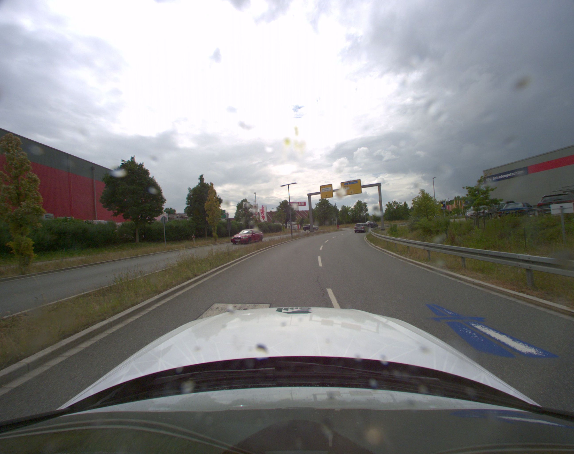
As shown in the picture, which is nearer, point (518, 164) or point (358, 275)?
point (358, 275)

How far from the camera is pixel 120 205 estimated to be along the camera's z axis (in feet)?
70.2

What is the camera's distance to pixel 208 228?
36.2 meters

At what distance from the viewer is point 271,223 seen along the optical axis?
50.3 m

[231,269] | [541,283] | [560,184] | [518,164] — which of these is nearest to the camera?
[541,283]

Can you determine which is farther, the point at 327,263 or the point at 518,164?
the point at 518,164

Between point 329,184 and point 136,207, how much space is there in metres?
25.1

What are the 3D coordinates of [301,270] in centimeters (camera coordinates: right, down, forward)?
(38, 155, 759)

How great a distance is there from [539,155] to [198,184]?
45602 mm

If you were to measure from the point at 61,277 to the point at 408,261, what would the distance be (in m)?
13.3

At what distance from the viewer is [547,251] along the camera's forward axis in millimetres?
8942

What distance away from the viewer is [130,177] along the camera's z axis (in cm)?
2122

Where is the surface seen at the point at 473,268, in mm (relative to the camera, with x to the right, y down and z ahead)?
(5812, 1339, 6836)

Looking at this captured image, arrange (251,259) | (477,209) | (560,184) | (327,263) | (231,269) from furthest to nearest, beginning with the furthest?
(560,184) → (477,209) → (251,259) → (327,263) → (231,269)

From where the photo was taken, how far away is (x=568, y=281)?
4.97m

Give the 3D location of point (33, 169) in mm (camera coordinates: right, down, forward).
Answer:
(-26997, -5760, 22519)

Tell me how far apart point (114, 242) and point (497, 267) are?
29.8m

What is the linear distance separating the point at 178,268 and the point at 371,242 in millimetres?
14269

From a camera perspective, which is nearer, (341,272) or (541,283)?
(541,283)

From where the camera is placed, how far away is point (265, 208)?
184 feet

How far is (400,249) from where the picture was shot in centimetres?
1166

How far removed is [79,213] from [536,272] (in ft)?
131

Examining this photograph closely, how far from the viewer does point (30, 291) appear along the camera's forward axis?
6.12 meters
